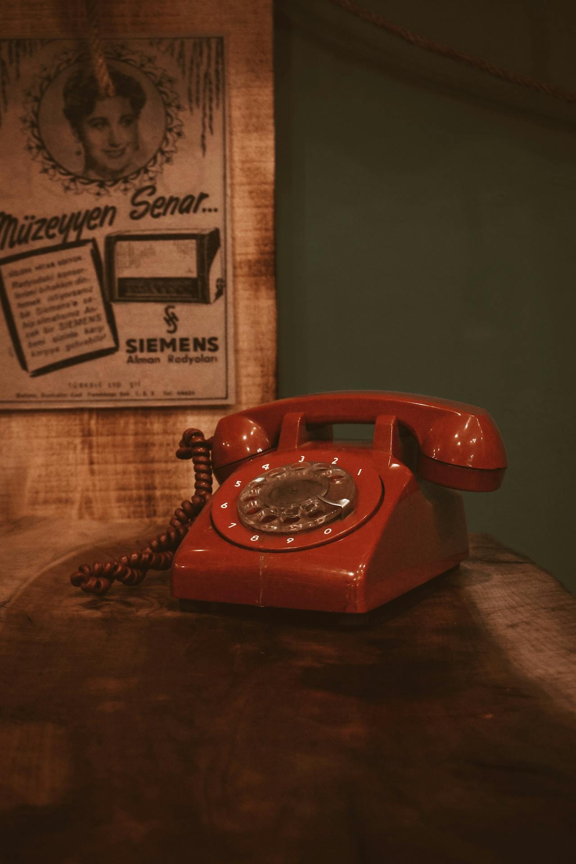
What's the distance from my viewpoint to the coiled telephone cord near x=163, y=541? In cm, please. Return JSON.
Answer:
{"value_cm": 70.9}
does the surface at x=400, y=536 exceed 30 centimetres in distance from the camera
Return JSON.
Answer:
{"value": true}
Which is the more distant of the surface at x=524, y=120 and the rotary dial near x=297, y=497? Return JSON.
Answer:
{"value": "surface at x=524, y=120"}
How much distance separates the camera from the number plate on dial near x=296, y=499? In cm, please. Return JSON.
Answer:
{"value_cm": 66.6}
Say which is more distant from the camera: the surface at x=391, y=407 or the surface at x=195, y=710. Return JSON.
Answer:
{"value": "surface at x=391, y=407"}
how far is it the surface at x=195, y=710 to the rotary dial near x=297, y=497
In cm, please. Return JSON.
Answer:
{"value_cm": 19.5}
